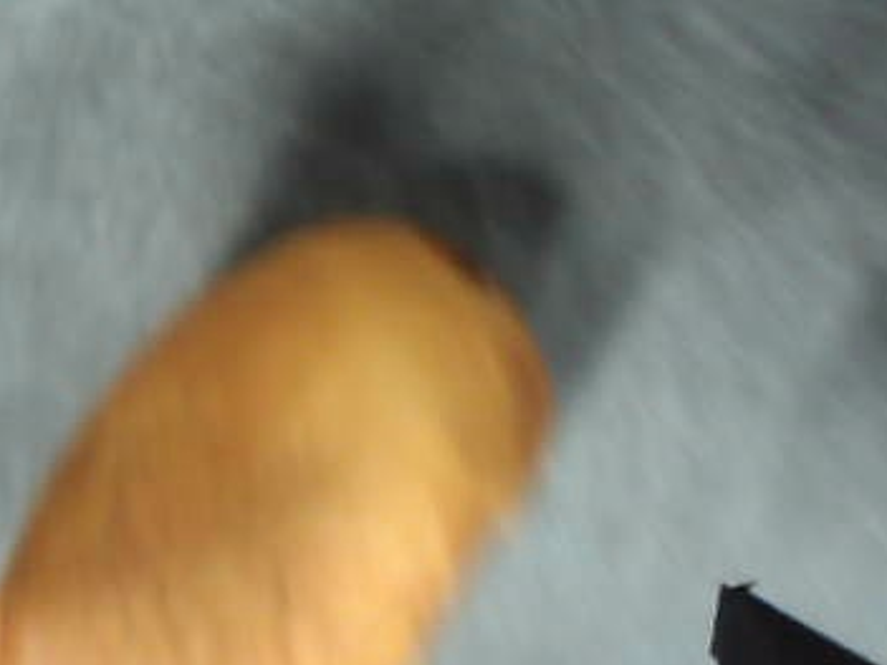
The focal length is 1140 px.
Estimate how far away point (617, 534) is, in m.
0.166
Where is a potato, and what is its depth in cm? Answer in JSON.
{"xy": [261, 542], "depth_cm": 12.2}
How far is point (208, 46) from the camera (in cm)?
15.2
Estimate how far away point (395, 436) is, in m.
0.119
